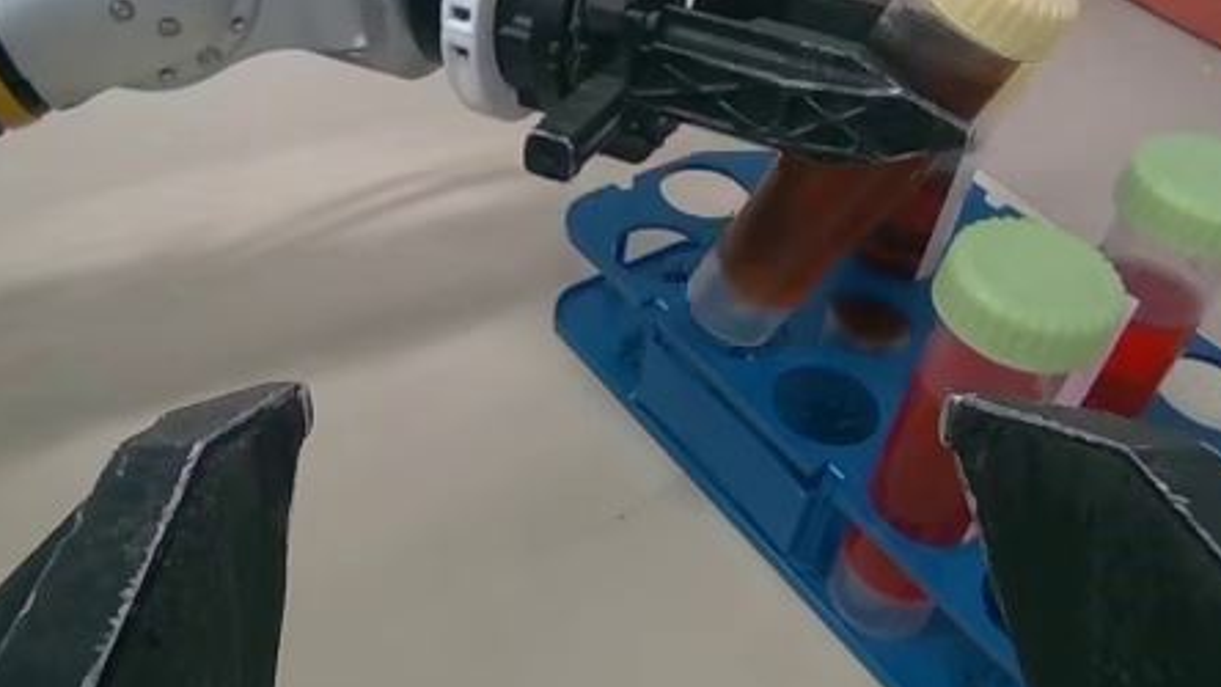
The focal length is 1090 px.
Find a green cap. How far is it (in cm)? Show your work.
Pixel: (1027, 289)
Opposite edges: (949, 256), (1111, 337)
Span in the image = sqrt((1111 - 949)^2 + (337 - 256)^2) = 181 px
True span ≈ 3.2 cm
Distance = focal length * true span / span in the image = 1090 * 3.2 / 181 = 19.3 cm
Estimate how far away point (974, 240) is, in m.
0.209
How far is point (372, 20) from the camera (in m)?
0.277
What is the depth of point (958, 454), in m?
0.101
